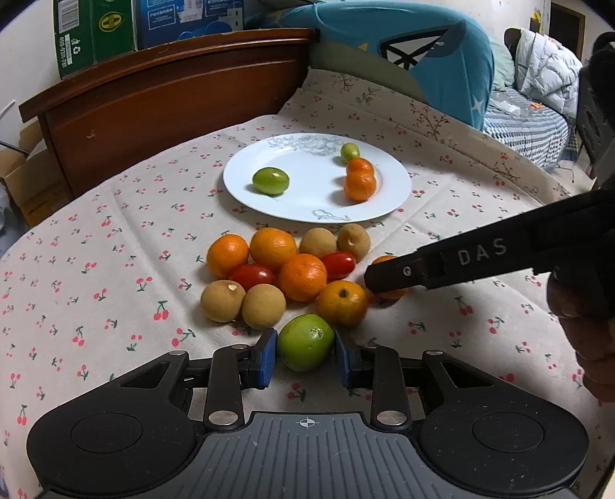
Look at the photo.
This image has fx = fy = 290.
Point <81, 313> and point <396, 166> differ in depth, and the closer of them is point <81, 313>.
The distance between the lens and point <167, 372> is 3 inches.
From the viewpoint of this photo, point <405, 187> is 11 inches away.
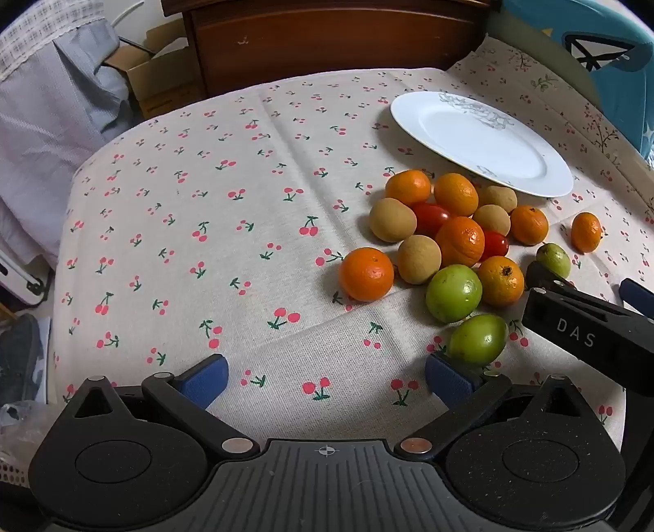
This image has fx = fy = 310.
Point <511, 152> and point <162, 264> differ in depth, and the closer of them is point <162, 264>.
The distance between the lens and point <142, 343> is 6 inches.
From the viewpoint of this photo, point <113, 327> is 6 inches away.
